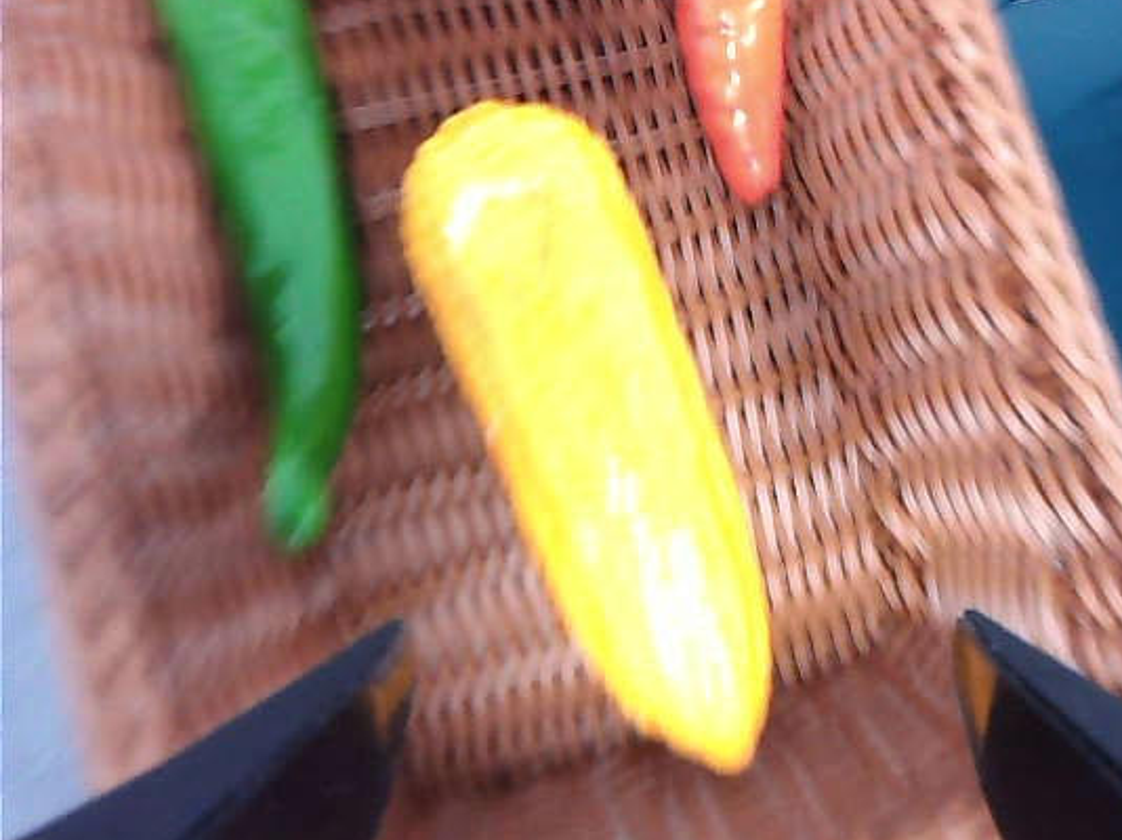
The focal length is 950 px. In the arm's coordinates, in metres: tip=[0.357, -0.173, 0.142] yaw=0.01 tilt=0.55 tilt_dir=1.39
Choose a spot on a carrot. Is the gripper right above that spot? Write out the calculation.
Carrot: at (730, 34)
Spot straight below the gripper: (657, 623)
Error right in the image ≈ 0.019 m
Error up in the image ≈ 0.135 m
Image right, in the arm's axes = (cos(yaw), sin(yaw)) = (cos(0.01), sin(0.01)) = (1.000, 0.010)
Image up, in the arm's axes = (-sin(yaw), cos(yaw)) = (-0.010, 1.000)
Move = error right · image right + error up · image up = 0.019 · (1.000, 0.010) + 0.135 · (-0.010, 1.000) = (0.018, 0.135) m
Target = tip + move = (0.357, -0.173) + (0.018, 0.135) = (0.375, -0.038) m
Length of the move = √(0.018² + 0.135²) = 0.136 m
Lined up (within 0.02 m)? 0.136 ≥ 0.02, so no
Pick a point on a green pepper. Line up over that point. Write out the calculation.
Green pepper: at (263, 202)
Spot straight below the gripper: (657, 623)
Error right in the image ≈ -0.083 m
Error up in the image ≈ 0.090 m
Image right, in the arm's axes = (cos(yaw), sin(yaw)) = (cos(0.01), sin(0.01)) = (1.000, 0.010)
Image up, in the arm's axes = (-sin(yaw), cos(yaw)) = (-0.010, 1.000)
Move = error right · image right + error up · image up = -0.083 · (1.000, 0.010) + 0.090 · (-0.010, 1.000) = (-0.084, 0.089) m
Target = tip + move = (0.357, -0.173) + (-0.084, 0.089) = (0.273, -0.084) m
Length of the move = √((-0.084)² + 0.089²) = 0.122 m
Lined up to begin with (within 0.02 m)? 0.122 ≥ 0.02, so no
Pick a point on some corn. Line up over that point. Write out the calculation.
Corn: at (591, 435)
Spot straight below the gripper: (657, 623)
Error right in the image ≈ -0.013 m
Error up in the image ≈ 0.037 m
Image right, in the arm's axes = (cos(yaw), sin(yaw)) = (cos(0.01), sin(0.01)) = (1.000, 0.010)
Image up, in the arm's axes = (-sin(yaw), cos(yaw)) = (-0.010, 1.000)
Move = error right · image right + error up · image up = -0.013 · (1.000, 0.010) + 0.037 · (-0.010, 1.000) = (-0.013, 0.037) m
Target = tip + move = (0.357, -0.173) + (-0.013, 0.037) = (0.344, -0.136) m
Length of the move = √((-0.013)² + 0.037²) = 0.039 m
Lined up to begin with (within 0.02 m)? 0.039 ≥ 0.02, so no
